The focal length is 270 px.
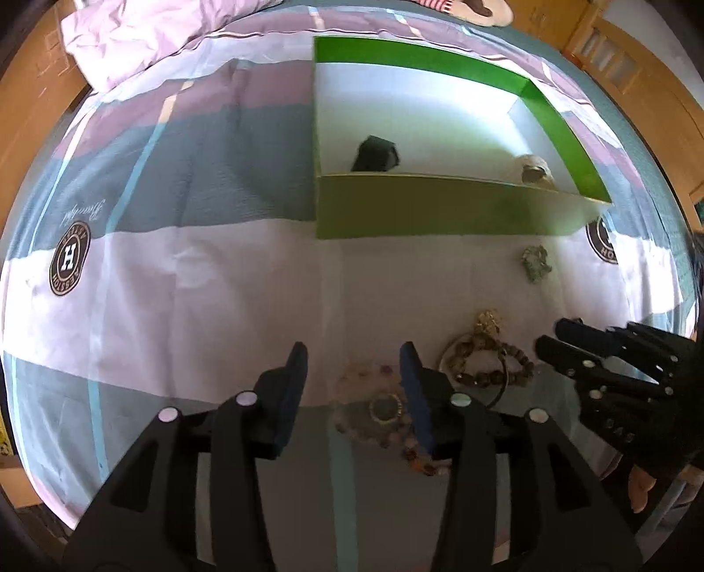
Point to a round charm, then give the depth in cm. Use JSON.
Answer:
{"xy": [384, 407], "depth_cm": 16.0}

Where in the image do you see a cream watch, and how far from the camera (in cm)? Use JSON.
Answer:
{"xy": [535, 170], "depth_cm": 20.2}

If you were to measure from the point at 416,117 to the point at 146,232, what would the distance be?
291 millimetres

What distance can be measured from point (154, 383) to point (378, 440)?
0.161m

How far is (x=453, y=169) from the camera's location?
0.757ft

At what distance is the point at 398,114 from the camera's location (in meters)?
0.249

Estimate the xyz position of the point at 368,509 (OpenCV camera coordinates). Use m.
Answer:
(0.011, 0.156, 0.134)

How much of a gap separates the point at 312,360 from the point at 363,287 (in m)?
0.060

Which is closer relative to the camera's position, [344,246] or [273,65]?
[344,246]

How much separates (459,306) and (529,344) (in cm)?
7.5

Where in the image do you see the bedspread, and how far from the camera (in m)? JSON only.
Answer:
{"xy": [211, 299], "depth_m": 0.171}

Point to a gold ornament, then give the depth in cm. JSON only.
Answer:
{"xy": [486, 321], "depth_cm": 18.1}

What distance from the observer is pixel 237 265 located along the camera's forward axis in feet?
0.592

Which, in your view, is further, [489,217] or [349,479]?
[489,217]

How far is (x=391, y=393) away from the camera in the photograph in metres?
0.164

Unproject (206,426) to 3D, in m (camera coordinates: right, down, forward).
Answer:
(-0.047, 0.047, 0.068)

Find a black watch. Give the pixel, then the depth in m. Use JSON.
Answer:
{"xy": [376, 154], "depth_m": 0.160}

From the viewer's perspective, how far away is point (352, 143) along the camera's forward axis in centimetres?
22.7

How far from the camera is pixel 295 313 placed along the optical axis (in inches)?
6.87

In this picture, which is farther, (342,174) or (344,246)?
(344,246)

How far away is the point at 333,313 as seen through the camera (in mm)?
177

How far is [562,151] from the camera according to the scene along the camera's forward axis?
0.698ft

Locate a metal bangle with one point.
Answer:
[445, 365]
